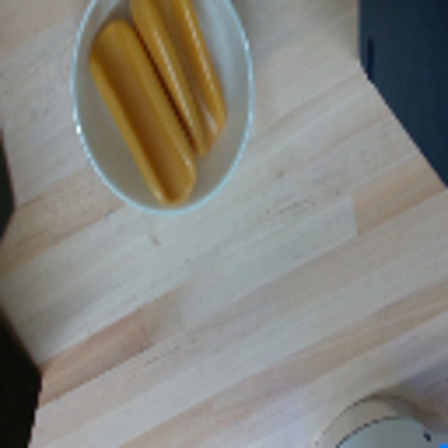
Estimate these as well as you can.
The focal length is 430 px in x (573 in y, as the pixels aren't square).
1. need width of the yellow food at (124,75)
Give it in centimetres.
Approximately 3.2 cm.
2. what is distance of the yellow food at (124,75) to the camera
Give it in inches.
Around 10.7 in.
